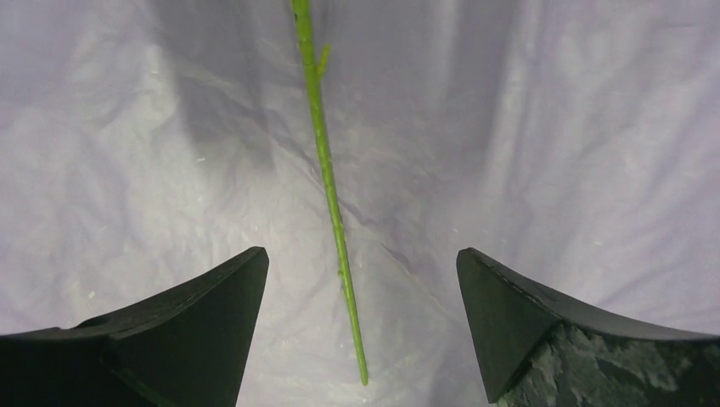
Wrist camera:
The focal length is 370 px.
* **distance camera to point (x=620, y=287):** 25.0cm.
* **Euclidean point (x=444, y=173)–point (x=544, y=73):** 6.4cm.
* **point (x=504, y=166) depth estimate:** 19.1cm.
